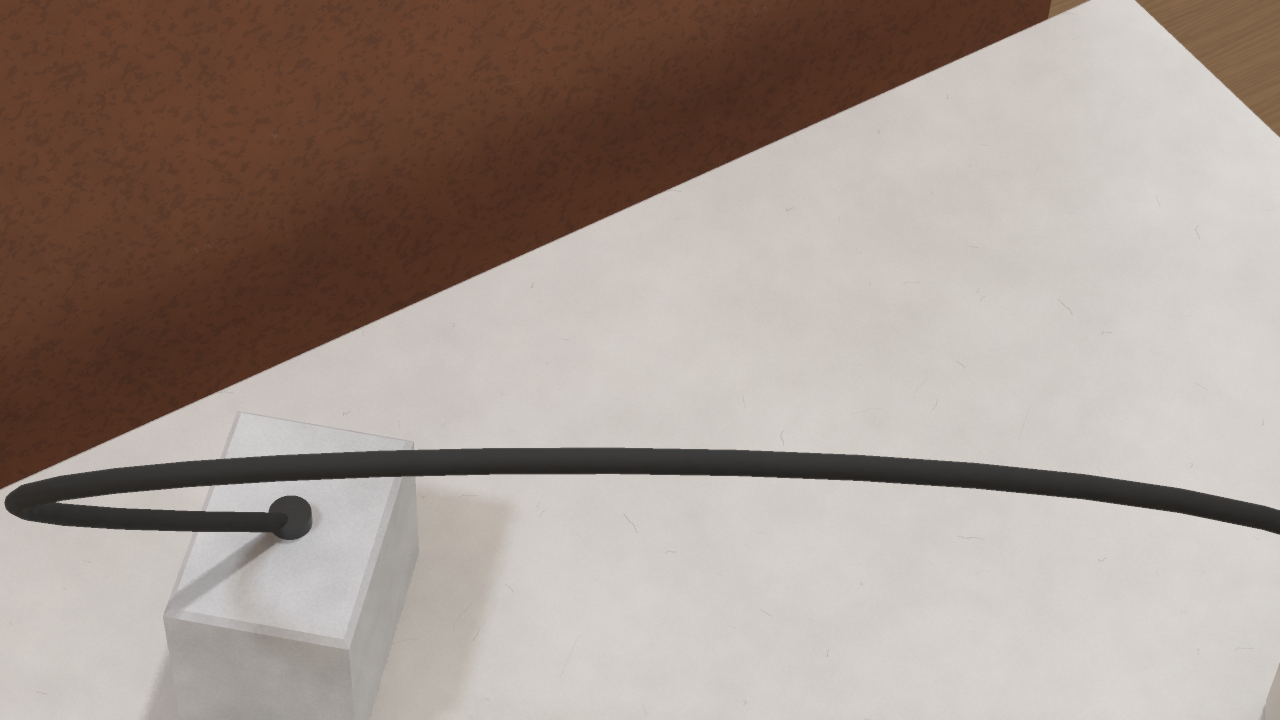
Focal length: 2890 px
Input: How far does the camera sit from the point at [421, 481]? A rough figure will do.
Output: 95 centimetres
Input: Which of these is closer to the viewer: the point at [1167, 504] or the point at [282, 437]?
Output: the point at [1167, 504]
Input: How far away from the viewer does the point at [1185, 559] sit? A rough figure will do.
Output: 94 centimetres
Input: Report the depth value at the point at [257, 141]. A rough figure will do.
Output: 97 centimetres
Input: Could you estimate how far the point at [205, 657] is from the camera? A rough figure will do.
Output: 85 centimetres
